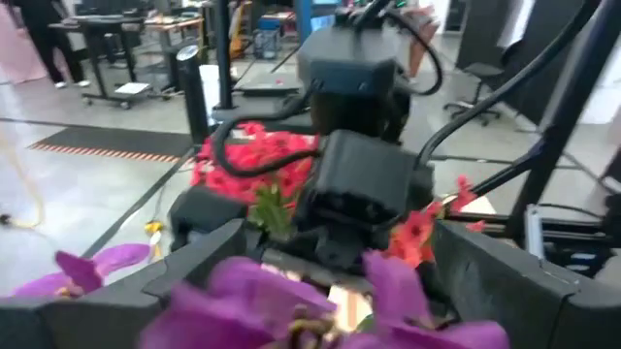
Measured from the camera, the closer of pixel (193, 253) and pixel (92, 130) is pixel (193, 253).
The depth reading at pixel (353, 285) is 186mm.
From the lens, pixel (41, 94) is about 3901mm away.
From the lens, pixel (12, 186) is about 2280mm away.
